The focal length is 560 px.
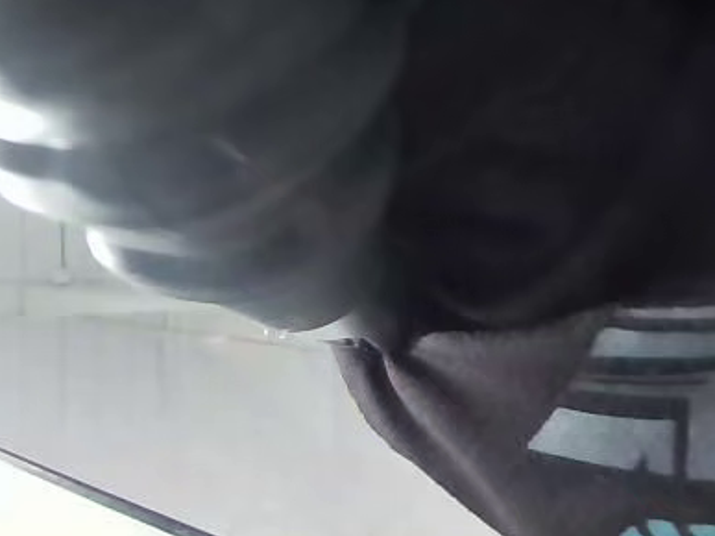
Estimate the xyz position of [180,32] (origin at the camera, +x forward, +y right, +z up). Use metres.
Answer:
(0.065, -0.019, 0.025)

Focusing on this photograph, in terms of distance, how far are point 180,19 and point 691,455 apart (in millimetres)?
95

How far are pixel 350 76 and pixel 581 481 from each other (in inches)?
3.02

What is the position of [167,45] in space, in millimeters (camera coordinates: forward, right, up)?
(65, -20, 24)

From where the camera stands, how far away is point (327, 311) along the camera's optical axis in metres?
0.10

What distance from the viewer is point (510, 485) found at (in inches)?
4.01

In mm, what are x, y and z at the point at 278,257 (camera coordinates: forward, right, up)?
(88, -12, 1)

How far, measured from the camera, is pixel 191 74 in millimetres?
68

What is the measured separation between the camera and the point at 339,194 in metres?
0.09

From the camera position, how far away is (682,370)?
9.3 centimetres

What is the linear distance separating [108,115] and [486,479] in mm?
91

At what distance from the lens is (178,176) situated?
76 millimetres

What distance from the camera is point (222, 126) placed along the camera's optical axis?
2.87 inches

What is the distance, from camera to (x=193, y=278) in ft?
0.29

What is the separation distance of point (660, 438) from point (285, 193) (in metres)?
0.07

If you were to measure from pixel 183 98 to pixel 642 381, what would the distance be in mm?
88

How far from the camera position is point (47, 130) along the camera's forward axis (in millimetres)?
70
